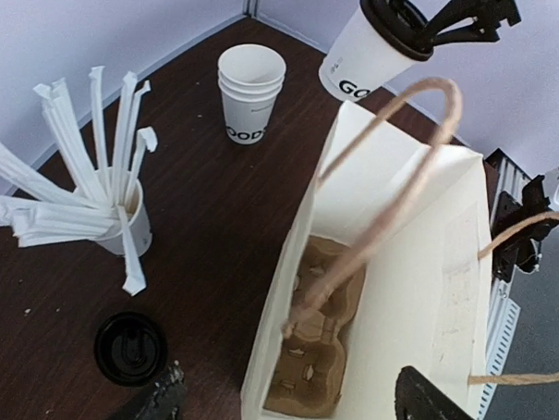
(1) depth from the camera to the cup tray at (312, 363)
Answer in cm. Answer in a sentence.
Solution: The cup tray at (312, 363) appears at a camera distance of 33.5 cm.
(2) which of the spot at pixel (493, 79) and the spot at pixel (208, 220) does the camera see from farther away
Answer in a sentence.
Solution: Given the spot at pixel (493, 79) and the spot at pixel (208, 220), the farther one from the lens is the spot at pixel (493, 79).
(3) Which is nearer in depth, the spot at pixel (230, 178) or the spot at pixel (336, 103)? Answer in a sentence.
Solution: Comparing the spot at pixel (230, 178) with the spot at pixel (336, 103), the nearer to the camera is the spot at pixel (230, 178).
